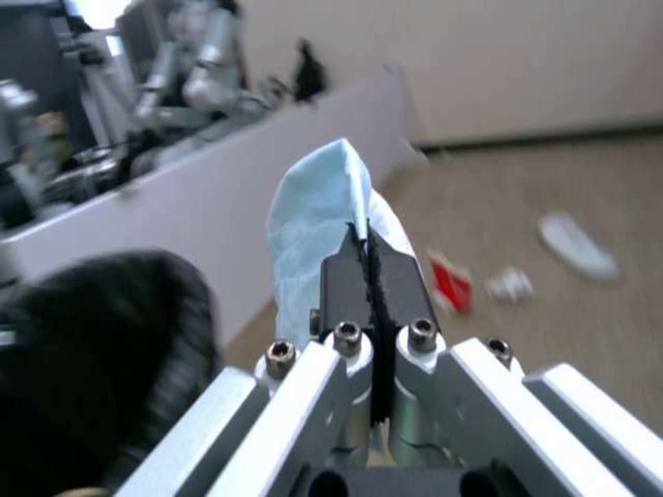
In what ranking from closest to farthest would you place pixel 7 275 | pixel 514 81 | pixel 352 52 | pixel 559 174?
pixel 7 275
pixel 559 174
pixel 514 81
pixel 352 52

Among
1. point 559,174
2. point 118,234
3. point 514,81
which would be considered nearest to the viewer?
point 118,234

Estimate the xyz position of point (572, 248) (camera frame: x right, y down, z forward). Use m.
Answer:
(0.640, -0.001, 0.891)

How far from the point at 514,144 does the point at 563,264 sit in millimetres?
934

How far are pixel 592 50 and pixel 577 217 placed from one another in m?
0.736

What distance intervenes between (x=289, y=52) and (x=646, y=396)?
2149mm

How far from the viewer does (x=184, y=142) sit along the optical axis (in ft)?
4.553

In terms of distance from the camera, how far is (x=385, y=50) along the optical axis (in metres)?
1.849

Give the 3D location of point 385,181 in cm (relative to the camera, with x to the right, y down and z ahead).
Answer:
(26.5, -25.4, 168.6)

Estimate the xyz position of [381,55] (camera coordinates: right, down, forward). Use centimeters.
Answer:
(27.2, -80.9, 187.1)

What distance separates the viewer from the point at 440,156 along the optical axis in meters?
1.822

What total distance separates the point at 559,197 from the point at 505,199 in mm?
170

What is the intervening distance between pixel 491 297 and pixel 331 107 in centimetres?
79.0

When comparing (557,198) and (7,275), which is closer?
(7,275)

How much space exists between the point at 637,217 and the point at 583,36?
767mm

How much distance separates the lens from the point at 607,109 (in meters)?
1.424

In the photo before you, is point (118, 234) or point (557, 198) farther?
point (557, 198)

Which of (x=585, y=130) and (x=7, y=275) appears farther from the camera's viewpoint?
(x=585, y=130)

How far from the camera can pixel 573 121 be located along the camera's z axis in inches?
59.04

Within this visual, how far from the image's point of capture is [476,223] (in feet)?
3.798

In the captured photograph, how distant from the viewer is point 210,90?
1.318 metres

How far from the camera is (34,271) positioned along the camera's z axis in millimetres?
596

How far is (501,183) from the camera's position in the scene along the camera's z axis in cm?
135.9
